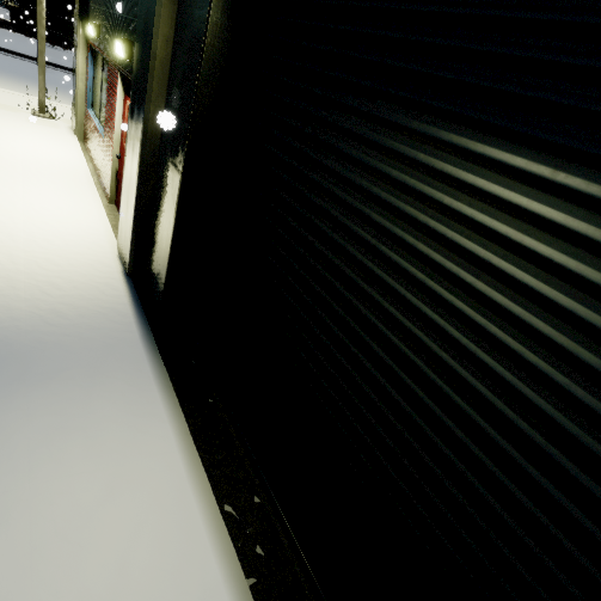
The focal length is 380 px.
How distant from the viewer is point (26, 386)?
3.65 metres

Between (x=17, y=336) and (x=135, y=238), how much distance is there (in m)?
1.95

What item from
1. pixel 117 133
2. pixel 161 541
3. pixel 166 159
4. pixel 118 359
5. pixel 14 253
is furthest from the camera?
pixel 117 133

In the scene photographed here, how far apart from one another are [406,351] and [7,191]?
7770 mm

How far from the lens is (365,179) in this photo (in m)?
2.44

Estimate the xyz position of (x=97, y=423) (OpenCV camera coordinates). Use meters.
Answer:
(-1.83, 1.12, 3.53)

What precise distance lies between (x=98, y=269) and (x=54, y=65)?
2334 cm

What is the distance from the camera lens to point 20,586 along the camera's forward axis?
7.90ft

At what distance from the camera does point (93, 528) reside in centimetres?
279

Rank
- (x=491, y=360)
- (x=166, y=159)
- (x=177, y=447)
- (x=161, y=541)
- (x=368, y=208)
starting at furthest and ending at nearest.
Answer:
(x=166, y=159)
(x=177, y=447)
(x=161, y=541)
(x=368, y=208)
(x=491, y=360)

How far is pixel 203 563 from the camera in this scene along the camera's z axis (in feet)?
9.13

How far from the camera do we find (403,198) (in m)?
2.18

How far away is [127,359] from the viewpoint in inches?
170

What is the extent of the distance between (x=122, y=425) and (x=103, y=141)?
7.27 meters

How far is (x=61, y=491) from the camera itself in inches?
116

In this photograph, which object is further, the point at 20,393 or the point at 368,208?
the point at 20,393

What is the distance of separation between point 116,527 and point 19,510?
0.66 m

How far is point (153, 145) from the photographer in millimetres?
4963

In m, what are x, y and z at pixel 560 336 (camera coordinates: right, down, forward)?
(1.07, 0.15, 1.51)

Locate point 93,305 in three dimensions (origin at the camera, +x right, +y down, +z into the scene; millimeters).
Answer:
(-2595, 66, 4963)

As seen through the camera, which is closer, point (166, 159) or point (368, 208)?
point (368, 208)

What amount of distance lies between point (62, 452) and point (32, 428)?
1.17 ft

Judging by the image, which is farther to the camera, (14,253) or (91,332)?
(14,253)
